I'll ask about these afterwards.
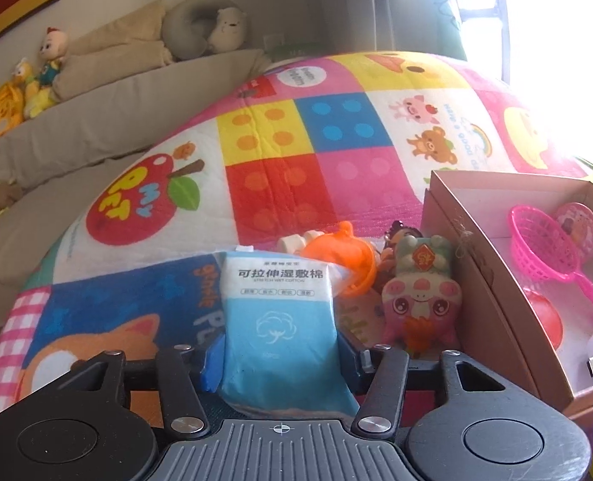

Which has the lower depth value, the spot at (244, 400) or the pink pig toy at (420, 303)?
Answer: the spot at (244, 400)
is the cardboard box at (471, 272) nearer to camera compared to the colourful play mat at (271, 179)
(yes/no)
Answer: yes
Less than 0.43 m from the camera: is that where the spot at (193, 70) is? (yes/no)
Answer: no
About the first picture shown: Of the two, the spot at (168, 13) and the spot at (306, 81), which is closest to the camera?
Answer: the spot at (306, 81)
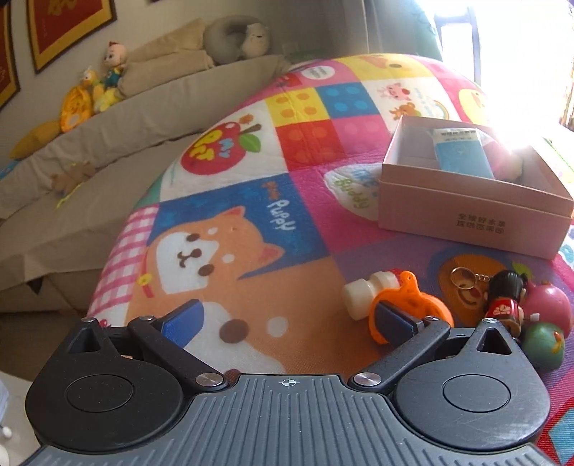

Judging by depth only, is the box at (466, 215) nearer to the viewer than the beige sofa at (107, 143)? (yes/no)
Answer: yes
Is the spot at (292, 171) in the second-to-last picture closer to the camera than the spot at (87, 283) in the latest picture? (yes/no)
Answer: yes
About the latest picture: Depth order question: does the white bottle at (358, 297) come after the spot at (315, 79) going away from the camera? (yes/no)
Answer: no
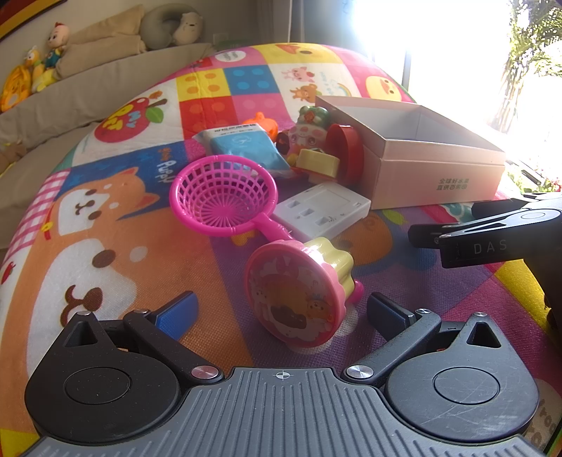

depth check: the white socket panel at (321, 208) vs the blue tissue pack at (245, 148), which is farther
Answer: the blue tissue pack
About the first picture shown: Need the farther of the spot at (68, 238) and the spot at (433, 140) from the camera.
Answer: the spot at (433, 140)
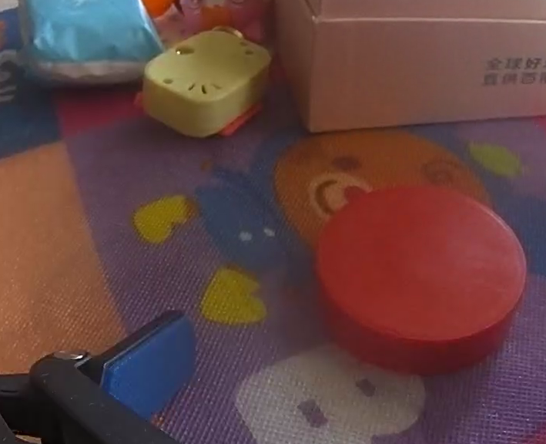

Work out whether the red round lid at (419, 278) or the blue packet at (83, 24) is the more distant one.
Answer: the blue packet
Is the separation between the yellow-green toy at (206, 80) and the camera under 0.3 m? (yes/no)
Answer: yes
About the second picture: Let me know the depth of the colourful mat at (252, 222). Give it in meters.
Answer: approx. 0.300 m
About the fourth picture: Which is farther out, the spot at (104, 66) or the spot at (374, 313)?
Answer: the spot at (104, 66)
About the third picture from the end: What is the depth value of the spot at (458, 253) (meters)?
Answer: approx. 0.207 m
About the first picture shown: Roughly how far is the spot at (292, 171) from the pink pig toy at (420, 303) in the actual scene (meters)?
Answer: approx. 0.208 m
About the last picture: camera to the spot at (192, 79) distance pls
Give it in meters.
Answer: approx. 0.220 m
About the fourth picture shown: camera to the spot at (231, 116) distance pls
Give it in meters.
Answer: approx. 0.229 m
